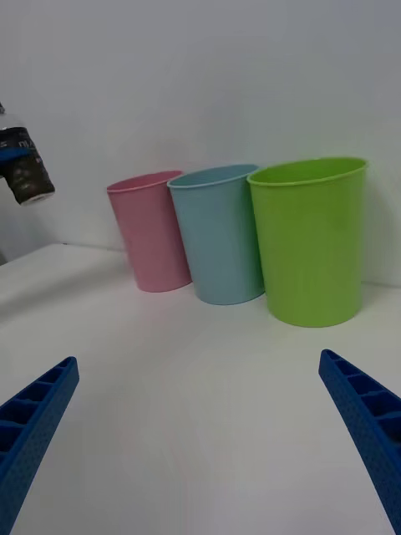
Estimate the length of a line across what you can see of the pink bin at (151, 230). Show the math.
True span ≈ 25.5 cm
Edge pixels: (143, 174), (154, 292)
Apparent span = √((154 − 143)² + (292 − 174)²) = 119 px
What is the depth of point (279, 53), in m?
0.457
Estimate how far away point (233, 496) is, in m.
0.306
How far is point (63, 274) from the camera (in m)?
0.885
